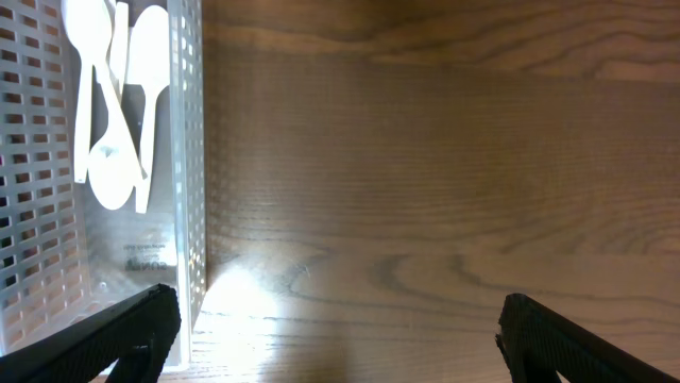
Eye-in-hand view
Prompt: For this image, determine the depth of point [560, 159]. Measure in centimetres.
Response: About 34.3 cm

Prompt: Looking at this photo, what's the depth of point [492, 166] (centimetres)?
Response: About 33.6 cm

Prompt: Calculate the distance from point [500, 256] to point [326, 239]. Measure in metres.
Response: About 0.181 m

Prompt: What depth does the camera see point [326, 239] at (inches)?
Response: About 13.0 in

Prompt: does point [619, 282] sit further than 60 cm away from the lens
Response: No

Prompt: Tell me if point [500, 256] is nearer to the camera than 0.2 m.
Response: No

